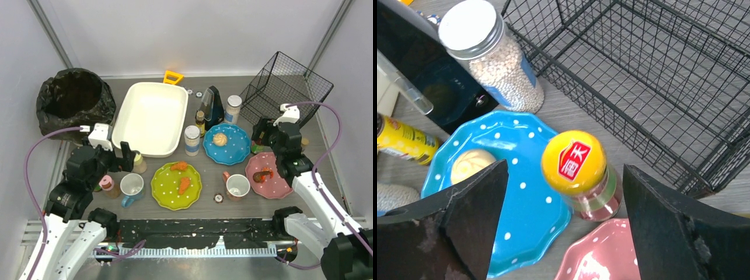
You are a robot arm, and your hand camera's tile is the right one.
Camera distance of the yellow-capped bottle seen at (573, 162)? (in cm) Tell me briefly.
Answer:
Its depth is about 11.8 cm.
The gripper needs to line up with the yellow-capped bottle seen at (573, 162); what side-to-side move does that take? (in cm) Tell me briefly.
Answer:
Something like 0.5 cm right.
